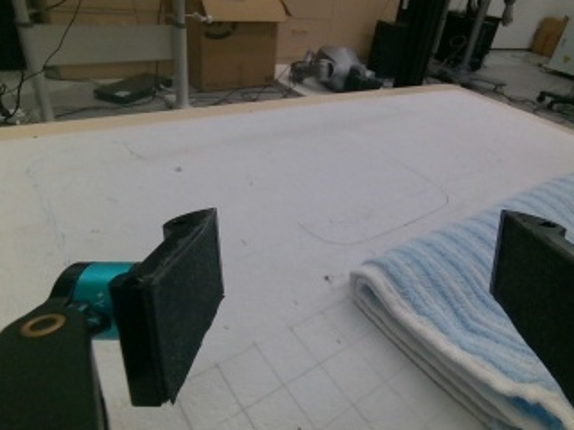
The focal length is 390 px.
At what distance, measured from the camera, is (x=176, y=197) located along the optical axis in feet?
0.915

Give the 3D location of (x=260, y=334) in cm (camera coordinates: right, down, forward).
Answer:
(-1.2, 5.8, 18.9)

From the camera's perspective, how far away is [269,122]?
1.349ft

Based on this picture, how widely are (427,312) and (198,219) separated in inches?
6.04

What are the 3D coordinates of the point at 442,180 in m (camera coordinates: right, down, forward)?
(0.142, -0.032, 0.346)

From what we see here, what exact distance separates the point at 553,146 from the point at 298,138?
33.5 cm

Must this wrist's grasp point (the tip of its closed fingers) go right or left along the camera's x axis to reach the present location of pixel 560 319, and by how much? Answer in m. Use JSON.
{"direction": "right", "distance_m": 0.035}

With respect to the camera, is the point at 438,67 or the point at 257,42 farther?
the point at 438,67

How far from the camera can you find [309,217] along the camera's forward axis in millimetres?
276

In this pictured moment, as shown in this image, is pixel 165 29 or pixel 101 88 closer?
pixel 165 29

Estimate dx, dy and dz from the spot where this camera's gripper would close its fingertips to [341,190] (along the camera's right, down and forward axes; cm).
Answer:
(2.5, -2.7, 19.8)

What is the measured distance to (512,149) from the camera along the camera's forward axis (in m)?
0.434

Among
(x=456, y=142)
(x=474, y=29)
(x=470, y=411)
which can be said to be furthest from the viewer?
(x=474, y=29)

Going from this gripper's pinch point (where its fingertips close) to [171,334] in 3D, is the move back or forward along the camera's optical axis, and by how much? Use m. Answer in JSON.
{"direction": "back", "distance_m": 0.037}

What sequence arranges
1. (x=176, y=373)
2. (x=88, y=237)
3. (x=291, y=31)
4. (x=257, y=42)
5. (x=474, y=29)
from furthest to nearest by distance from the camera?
(x=474, y=29)
(x=291, y=31)
(x=257, y=42)
(x=88, y=237)
(x=176, y=373)

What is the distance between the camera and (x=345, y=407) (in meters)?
0.162

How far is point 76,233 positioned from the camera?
23.8 centimetres

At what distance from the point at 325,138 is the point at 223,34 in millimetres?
2121

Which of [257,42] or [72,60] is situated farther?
[257,42]

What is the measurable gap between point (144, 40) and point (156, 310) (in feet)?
6.424

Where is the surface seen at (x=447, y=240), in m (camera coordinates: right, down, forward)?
(0.107, 0.017, 0.250)

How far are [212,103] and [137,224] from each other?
2080 mm

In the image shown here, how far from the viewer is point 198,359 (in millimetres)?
175

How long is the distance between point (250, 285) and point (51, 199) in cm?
14.8

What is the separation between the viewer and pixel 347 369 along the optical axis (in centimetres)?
17.7

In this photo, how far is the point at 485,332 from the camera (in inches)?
7.91

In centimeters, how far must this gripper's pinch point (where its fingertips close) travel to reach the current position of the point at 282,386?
8.9
